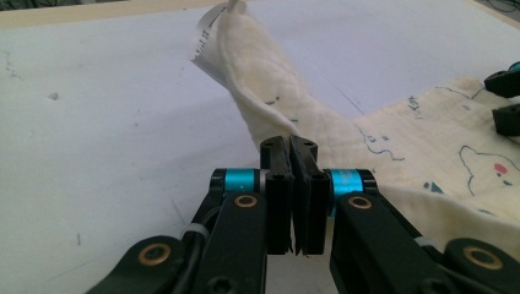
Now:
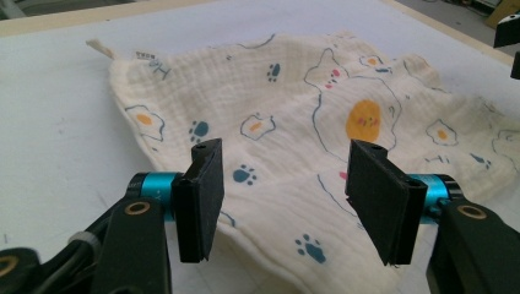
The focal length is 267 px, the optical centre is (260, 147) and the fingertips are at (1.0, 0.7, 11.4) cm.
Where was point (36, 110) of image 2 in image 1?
[113, 99]
